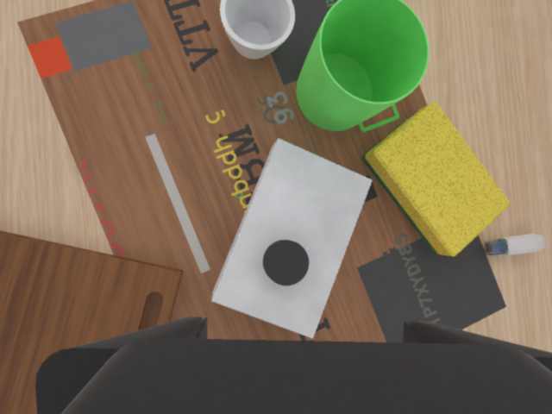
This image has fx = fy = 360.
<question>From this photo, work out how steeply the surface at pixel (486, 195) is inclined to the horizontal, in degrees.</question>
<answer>0</answer>
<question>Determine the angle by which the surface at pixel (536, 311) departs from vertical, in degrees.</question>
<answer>90</answer>
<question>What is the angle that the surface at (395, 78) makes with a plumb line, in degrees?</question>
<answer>3</answer>
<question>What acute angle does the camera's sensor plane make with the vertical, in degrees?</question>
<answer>80</answer>
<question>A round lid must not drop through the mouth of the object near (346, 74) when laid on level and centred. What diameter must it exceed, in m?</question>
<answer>0.071</answer>
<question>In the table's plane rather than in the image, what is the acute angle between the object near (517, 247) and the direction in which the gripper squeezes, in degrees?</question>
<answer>7</answer>
